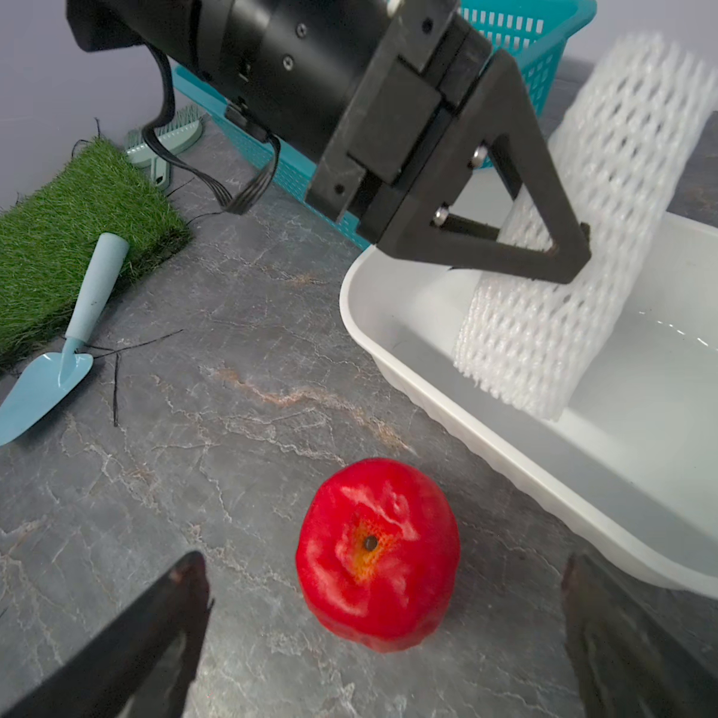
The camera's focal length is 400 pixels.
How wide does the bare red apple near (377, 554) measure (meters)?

About 0.064 m across.

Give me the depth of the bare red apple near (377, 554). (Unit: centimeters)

It's about 15.4 cm away.

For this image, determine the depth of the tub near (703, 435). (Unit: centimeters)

I'd say 21.4 cm.

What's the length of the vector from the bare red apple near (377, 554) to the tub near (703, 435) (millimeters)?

Somewhere around 185 mm.

